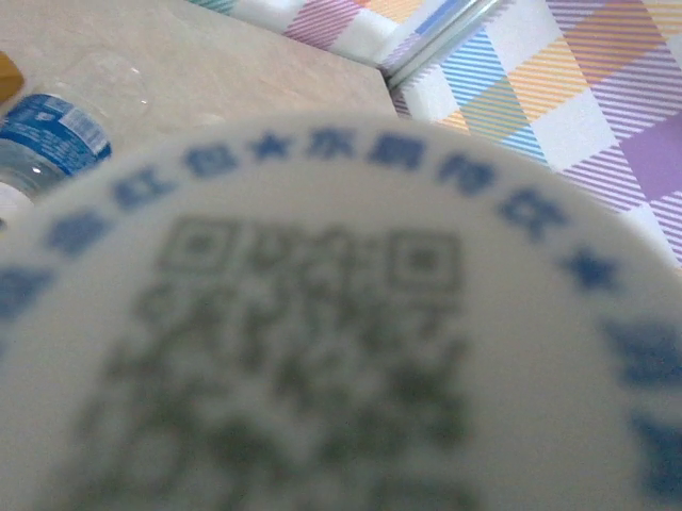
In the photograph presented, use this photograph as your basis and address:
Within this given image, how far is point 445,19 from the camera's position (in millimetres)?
666

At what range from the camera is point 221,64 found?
480 millimetres

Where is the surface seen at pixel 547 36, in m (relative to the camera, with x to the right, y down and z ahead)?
(0.309, -0.320, 0.602)

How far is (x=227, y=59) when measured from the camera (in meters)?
0.490

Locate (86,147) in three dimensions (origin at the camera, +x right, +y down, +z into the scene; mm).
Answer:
(-170, -75, 284)

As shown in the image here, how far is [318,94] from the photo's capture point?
0.582 meters

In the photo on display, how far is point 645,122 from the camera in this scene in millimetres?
531

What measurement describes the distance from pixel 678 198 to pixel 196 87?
1.929 feet

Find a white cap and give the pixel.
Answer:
(320,350)

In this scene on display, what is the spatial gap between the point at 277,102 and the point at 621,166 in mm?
461

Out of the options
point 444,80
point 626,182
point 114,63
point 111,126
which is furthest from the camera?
point 444,80

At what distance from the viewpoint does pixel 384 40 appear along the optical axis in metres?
0.680

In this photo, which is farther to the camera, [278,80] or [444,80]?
[444,80]

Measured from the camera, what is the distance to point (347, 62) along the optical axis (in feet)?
2.189

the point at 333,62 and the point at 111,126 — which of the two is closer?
the point at 111,126

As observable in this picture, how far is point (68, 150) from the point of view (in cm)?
27.3

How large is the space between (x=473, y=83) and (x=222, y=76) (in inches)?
16.60

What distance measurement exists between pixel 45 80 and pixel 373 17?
0.462 meters
